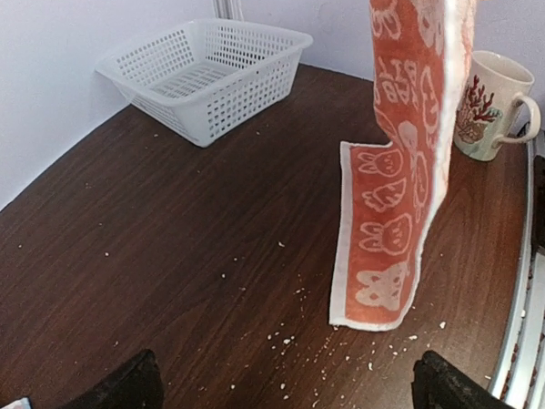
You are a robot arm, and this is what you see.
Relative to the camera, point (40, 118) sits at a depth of 43.7 cm.
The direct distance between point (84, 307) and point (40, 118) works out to 37.9 cm.
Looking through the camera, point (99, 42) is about 47.3 cm away.
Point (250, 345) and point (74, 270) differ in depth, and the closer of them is point (250, 345).
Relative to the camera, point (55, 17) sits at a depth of 37.7 cm.
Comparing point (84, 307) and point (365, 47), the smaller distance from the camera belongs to point (84, 307).
